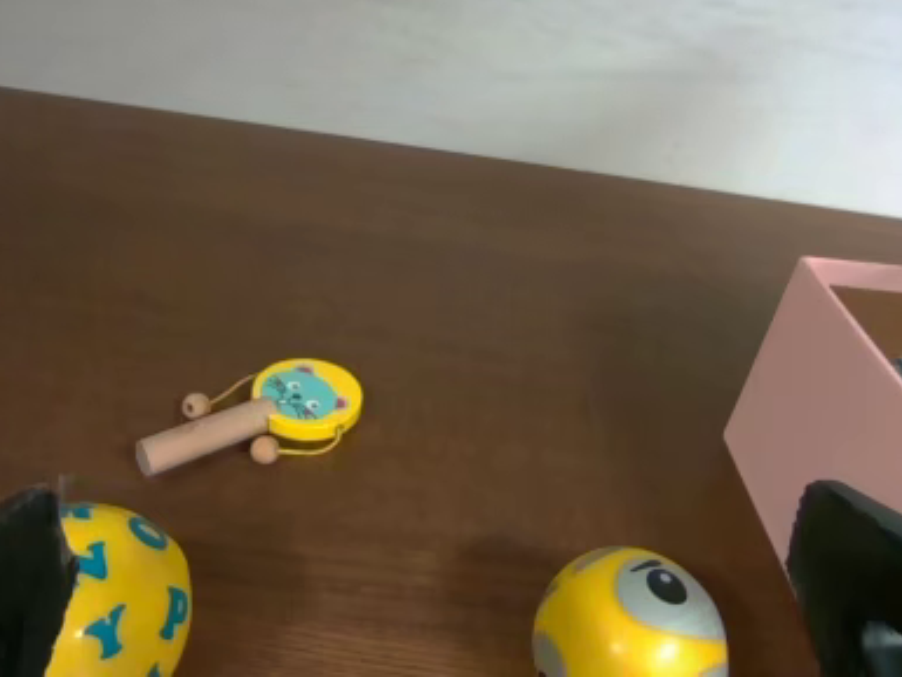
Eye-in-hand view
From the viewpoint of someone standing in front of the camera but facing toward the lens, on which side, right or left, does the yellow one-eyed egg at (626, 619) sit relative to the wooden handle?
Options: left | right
left
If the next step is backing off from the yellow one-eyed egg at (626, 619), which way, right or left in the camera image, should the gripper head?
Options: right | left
left
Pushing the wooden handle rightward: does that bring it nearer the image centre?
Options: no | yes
yes
